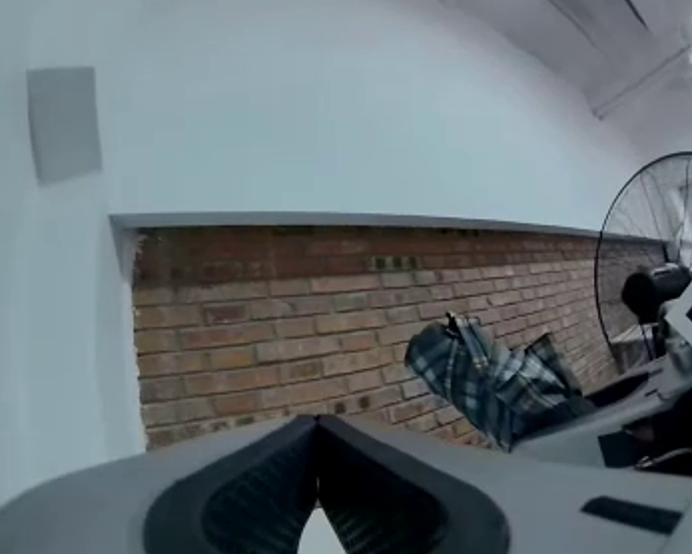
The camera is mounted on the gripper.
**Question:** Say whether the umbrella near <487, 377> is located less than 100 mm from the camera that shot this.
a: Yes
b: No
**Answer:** b

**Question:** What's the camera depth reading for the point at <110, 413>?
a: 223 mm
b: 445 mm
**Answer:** b

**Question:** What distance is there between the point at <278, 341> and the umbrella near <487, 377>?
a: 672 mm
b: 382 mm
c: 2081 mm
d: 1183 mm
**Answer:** a

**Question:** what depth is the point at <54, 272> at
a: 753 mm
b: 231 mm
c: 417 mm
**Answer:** c

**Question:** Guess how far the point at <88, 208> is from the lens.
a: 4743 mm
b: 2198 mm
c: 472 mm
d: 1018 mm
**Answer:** c

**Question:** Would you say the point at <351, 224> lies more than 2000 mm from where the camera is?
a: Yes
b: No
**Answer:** b

